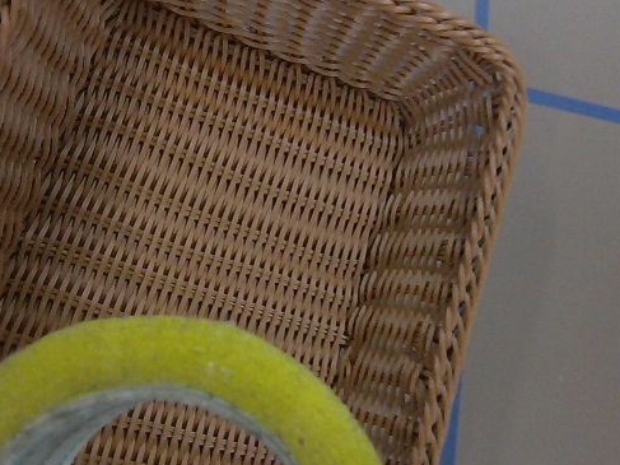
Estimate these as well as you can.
The z-distance from the camera to the point at (x=237, y=261) is 313 mm.
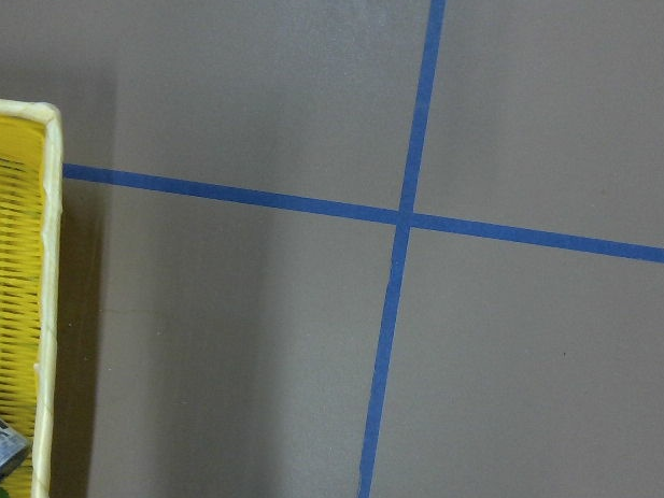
The z-distance from the camera to the point at (x=653, y=279) is 356 mm.
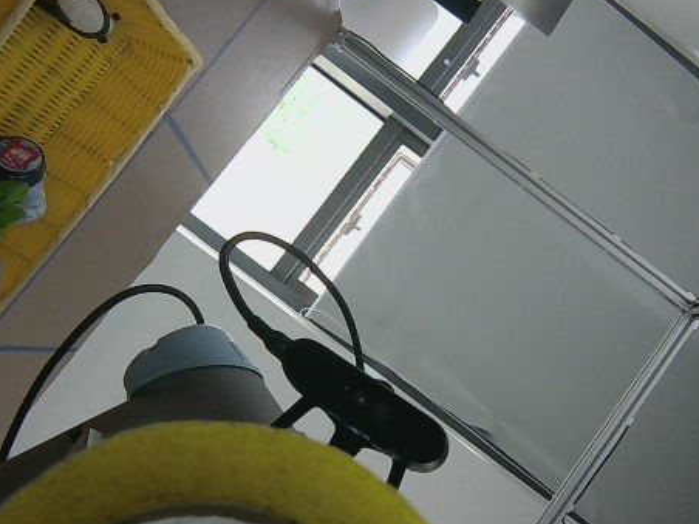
The z-distance from the camera to the point at (x=158, y=67) is 783 mm.
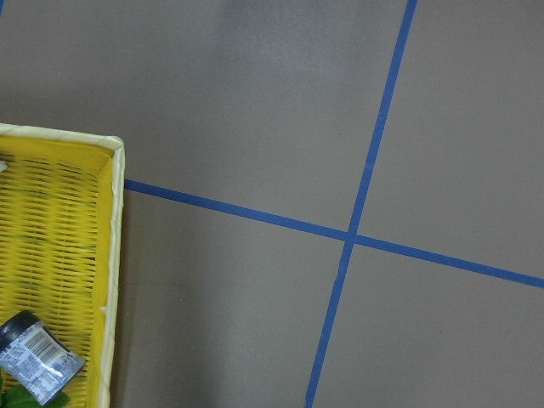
The z-distance from the camera to the point at (x=108, y=314) is 335 mm.
